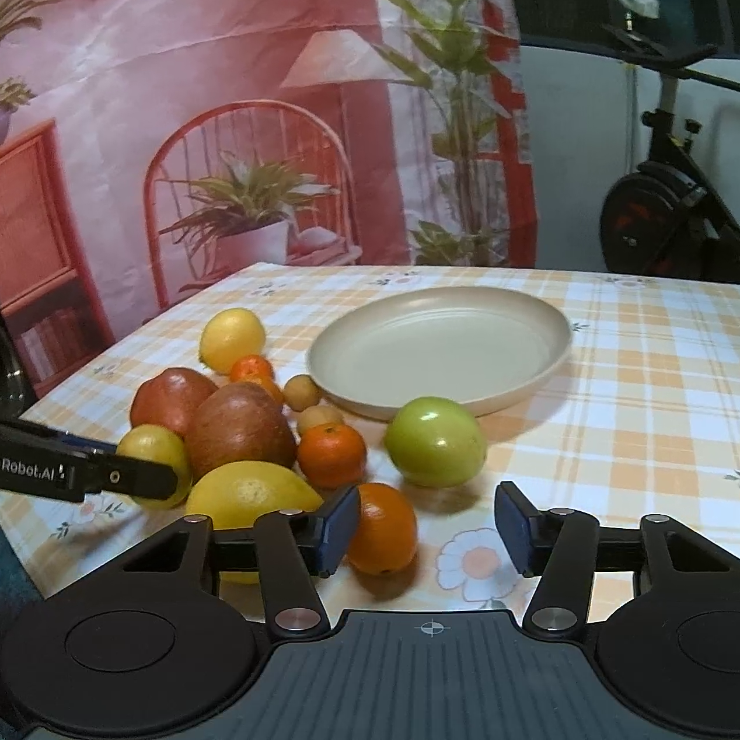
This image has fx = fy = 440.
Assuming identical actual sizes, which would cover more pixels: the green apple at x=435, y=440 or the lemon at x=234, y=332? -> the green apple
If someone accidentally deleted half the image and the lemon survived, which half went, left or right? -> right
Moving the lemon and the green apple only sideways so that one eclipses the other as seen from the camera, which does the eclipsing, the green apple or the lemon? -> the green apple
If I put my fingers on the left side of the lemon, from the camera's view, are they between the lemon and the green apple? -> no
